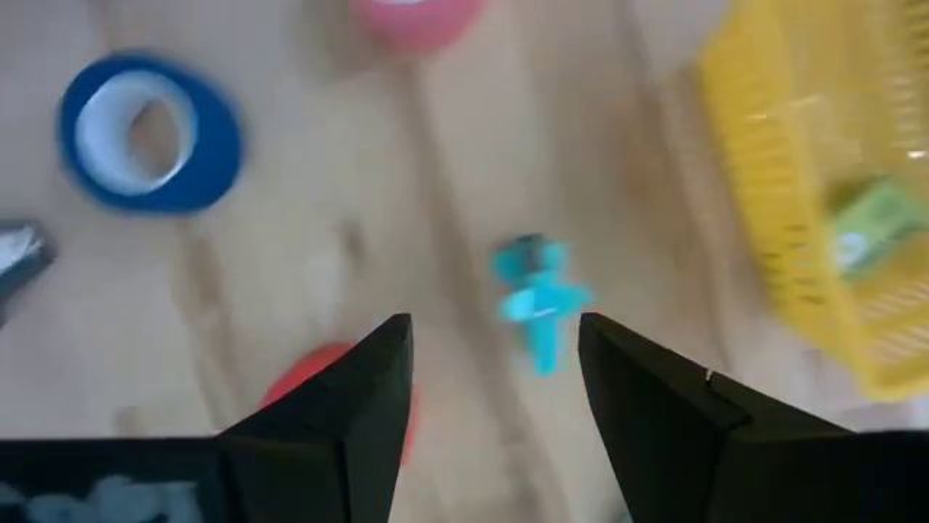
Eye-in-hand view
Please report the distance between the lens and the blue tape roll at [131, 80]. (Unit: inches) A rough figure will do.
7 inches

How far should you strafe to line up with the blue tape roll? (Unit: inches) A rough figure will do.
5 inches left

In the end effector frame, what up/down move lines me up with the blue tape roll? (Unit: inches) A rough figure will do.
2 inches up

